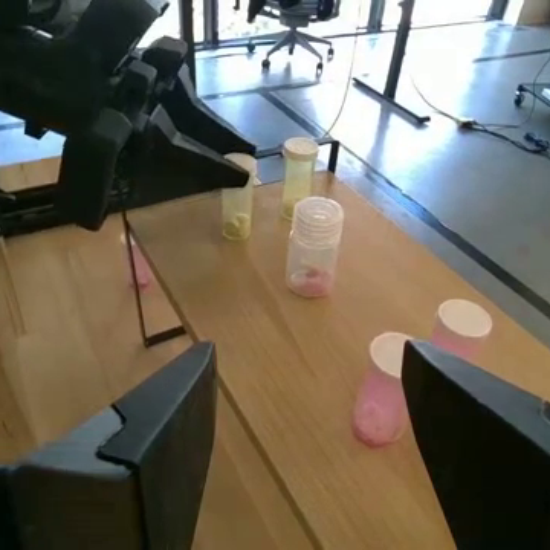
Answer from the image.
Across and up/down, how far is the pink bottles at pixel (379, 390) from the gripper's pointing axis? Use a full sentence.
The sideways and vertical offset from the gripper's axis to the pink bottles at pixel (379, 390) is 3.9 cm to the right and 7.4 cm down.
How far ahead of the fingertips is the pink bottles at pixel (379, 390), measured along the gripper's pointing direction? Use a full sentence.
Measured along the approach axis, the fingertips are short of the pink bottles at pixel (379, 390) by 9.9 cm.
